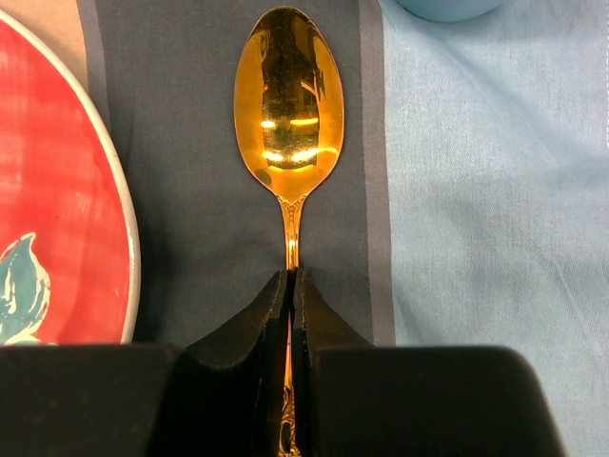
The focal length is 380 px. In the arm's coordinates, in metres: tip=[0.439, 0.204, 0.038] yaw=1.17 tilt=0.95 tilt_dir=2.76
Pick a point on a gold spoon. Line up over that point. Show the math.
Gold spoon: pixel (288, 89)
Spot straight below the gripper: (293, 279)
Error right in the image ≈ 0.000 m
Error up in the image ≈ 0.070 m
Image right, in the arm's axes = (cos(yaw), sin(yaw)) = (cos(1.17), sin(1.17)) = (0.390, 0.921)
Image up, in the arm's axes = (-sin(yaw), cos(yaw)) = (-0.921, 0.390)
Move = error right × image right + error up × image up = 0.000 × (0.390, 0.921) + 0.070 × (-0.921, 0.390) = (-0.064, 0.027) m
New position = tip + move = (0.439, 0.204) + (-0.064, 0.027) = (0.375, 0.231) m
Length of the move = √((-0.064)² + 0.027²) = 0.069 m
Lined up before the move (within 0.02 m)? 0.069 ≥ 0.02, so no
